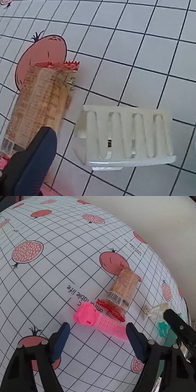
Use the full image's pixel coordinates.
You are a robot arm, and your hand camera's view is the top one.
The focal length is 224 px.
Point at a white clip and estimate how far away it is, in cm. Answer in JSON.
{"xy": [126, 140], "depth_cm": 10.6}
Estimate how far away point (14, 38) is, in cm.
25.4
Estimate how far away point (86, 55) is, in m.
0.194
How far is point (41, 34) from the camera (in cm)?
23.3
